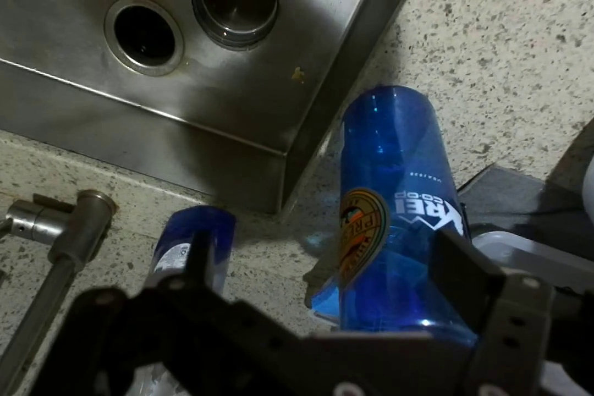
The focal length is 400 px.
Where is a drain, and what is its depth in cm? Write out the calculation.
Position in the image: (143, 32)
Opposite edges: (105, 37), (182, 37)
Size in pixels = 182 - 105 = 77 px
Real size ≈ 11.3 cm
Depth = focal length × real size / size in pixels = 400 × 11.3 / 77 = 58.7 cm
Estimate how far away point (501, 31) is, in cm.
34.1
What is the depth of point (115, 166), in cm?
56.0
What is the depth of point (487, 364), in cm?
7.6
